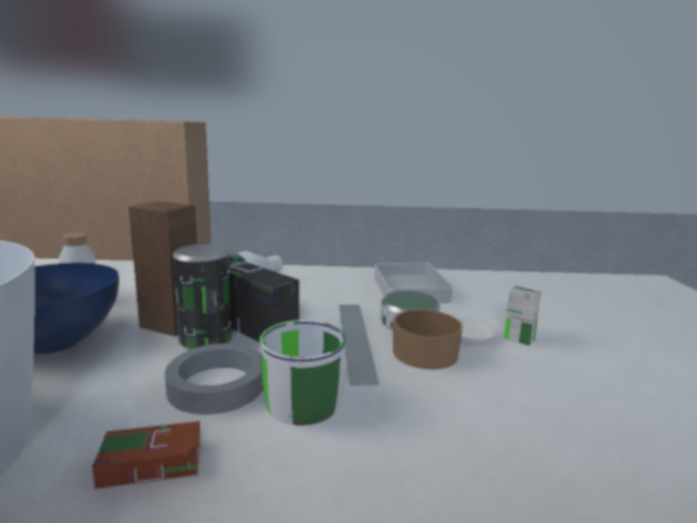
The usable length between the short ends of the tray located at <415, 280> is 0.136 m.
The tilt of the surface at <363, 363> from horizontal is 0°.
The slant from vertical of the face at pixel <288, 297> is 0°.
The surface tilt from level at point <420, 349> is 87°.
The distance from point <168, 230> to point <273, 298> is 0.156 m.
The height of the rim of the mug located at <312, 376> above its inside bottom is 0.071 m.
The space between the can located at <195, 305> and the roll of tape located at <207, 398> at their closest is 0.029 m.
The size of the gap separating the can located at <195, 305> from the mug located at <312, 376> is 0.118 m.
